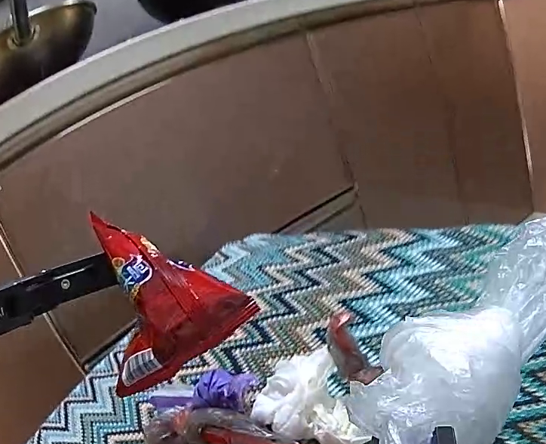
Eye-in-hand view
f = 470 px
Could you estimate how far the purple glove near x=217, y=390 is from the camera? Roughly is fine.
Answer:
0.31 m
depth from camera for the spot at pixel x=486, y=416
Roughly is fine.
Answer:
0.10 m
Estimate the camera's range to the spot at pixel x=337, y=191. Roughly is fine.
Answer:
0.85 m
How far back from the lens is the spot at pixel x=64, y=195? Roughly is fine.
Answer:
0.61 m
